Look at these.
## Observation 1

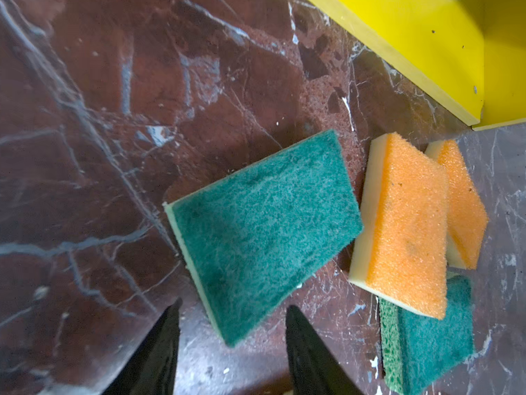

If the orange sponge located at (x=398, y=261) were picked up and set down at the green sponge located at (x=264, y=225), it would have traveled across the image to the left.
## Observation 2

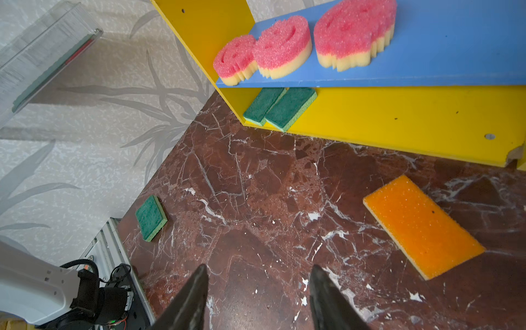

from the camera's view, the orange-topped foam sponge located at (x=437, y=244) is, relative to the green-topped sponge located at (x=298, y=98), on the right.
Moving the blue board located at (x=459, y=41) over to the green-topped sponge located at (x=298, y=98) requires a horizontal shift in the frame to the left.
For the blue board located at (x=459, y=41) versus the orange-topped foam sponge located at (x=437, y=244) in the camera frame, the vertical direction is up.
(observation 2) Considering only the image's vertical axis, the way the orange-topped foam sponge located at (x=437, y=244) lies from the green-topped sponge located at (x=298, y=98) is down.
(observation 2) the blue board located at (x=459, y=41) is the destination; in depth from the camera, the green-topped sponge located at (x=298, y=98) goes closer
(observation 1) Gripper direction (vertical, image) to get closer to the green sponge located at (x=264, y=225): up.
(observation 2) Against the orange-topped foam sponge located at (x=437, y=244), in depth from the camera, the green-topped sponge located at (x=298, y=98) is farther.
